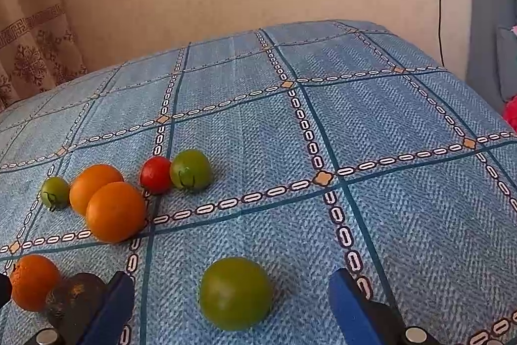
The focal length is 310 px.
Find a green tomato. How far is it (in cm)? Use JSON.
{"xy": [235, 293], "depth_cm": 12.1}
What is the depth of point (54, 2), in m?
0.809
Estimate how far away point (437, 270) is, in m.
0.123
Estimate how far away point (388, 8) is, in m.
0.916
